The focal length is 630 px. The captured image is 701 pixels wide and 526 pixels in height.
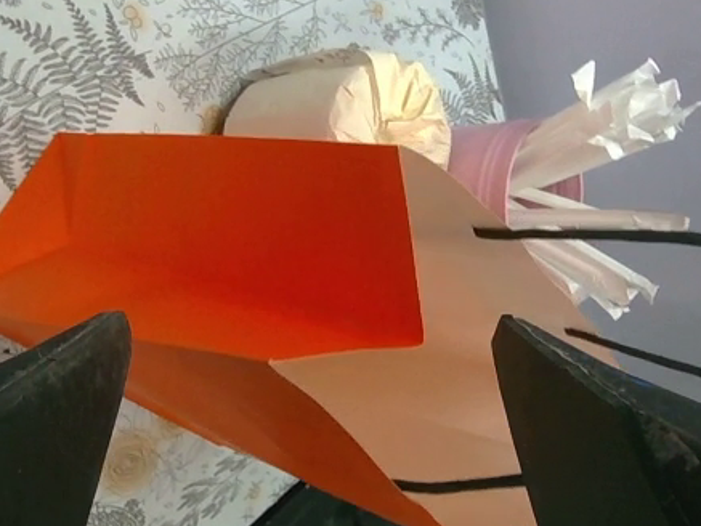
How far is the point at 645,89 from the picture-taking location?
0.382 meters

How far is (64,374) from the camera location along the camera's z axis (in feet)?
0.361

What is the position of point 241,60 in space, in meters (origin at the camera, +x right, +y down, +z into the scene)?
(-0.075, -0.140, 0.427)

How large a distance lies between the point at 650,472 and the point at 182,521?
15.90 inches

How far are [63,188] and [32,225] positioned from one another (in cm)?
2.5

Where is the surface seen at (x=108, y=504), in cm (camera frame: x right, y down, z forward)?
(-15.1, 15.1, 38.5)

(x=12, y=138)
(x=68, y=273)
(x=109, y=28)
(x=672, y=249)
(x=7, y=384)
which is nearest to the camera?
(x=7, y=384)

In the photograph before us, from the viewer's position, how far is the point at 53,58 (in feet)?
1.114

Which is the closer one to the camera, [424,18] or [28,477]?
[28,477]

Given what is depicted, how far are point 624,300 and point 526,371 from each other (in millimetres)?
279

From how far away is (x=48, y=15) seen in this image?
0.336 metres

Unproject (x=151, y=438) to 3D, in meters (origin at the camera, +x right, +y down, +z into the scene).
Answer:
(-0.129, 0.114, 0.403)

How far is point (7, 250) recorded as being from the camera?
314 millimetres

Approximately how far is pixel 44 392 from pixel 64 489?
0.021 m

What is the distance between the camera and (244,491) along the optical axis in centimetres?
46.1

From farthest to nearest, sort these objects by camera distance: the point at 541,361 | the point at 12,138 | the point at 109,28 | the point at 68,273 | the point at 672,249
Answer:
the point at 672,249, the point at 109,28, the point at 12,138, the point at 68,273, the point at 541,361

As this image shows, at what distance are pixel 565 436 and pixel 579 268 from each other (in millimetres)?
310

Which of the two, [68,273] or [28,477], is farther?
[68,273]

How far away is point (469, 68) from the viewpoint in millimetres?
611

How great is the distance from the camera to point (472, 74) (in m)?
0.616

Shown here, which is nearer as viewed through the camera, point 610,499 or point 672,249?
point 610,499

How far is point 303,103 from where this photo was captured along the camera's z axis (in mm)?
353

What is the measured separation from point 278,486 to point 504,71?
1.573ft
